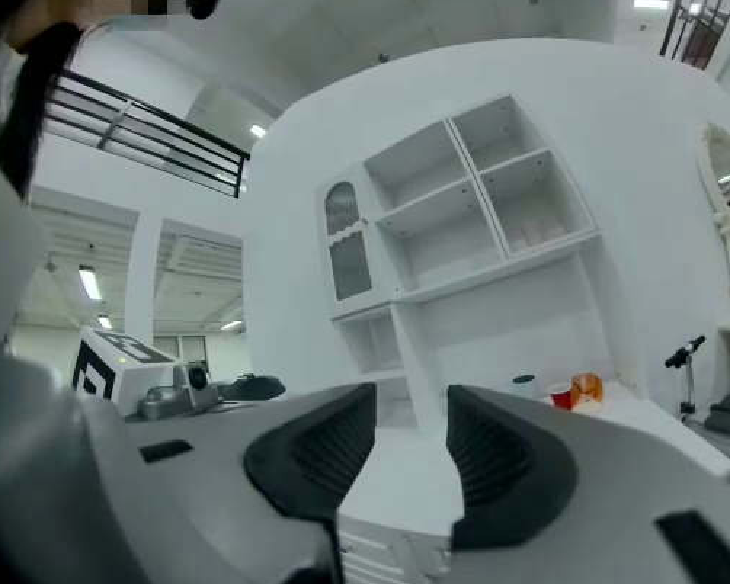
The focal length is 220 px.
Prompt: Find the depth of the grey-blue cup near column 524, row 387.
A: 55 cm
B: 29 cm
C: 103 cm
Response: A

Prompt: quick q: the surface at column 407, row 207 farther from cam than the shelves near column 448, row 234?
A: Yes
B: No
Response: B

Prompt: Which of the surface at column 282, row 379 and the surface at column 454, row 193 is at the front, depth-wise?
A: the surface at column 282, row 379
B: the surface at column 454, row 193
Response: B

Prompt: depth of the surface at column 470, row 244
A: 176 cm
B: 83 cm
Response: B

